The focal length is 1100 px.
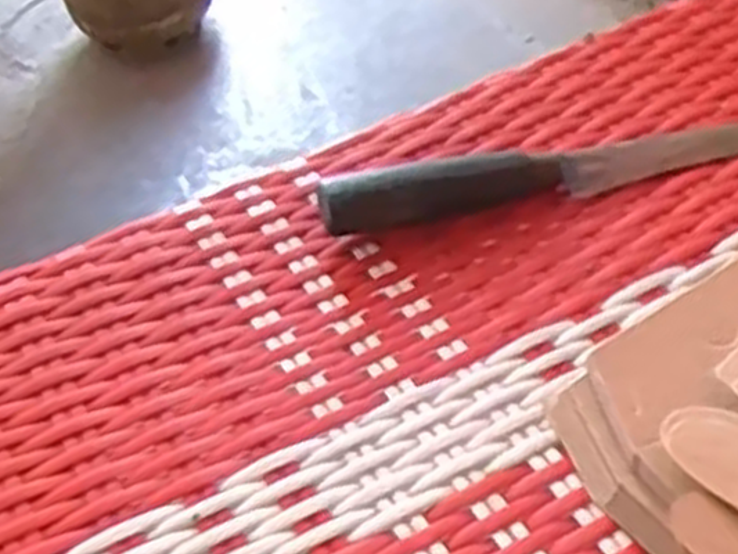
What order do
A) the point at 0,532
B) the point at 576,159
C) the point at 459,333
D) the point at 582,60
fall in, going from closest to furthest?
the point at 0,532 < the point at 459,333 < the point at 576,159 < the point at 582,60

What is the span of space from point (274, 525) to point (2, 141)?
1.391 m

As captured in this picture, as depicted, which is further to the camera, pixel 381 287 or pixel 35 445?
pixel 381 287

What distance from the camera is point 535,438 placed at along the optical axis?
41.1cm

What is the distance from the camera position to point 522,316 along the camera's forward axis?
0.451m

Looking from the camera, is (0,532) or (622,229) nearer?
(0,532)

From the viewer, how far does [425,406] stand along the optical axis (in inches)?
16.58

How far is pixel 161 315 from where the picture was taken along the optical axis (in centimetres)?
45.3

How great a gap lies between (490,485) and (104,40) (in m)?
1.564

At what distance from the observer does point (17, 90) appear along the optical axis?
70.26 inches

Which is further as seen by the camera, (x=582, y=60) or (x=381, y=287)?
(x=582, y=60)

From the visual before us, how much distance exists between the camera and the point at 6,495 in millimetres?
395

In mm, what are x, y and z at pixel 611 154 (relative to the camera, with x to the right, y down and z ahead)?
(111, -56, 503)

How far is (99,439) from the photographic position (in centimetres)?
41.5

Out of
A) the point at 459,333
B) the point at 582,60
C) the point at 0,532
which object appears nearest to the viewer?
the point at 0,532

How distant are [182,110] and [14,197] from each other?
12.35 inches

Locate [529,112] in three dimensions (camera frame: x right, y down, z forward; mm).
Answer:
(78, -80, 536)

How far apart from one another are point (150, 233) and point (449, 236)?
0.132 meters

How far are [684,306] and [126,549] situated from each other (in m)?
0.223

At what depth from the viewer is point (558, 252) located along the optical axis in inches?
18.64

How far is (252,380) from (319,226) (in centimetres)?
8.6

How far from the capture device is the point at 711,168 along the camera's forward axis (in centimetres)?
50.1

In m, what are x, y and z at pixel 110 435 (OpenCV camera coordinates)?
(-0.098, 0.060, 0.415)
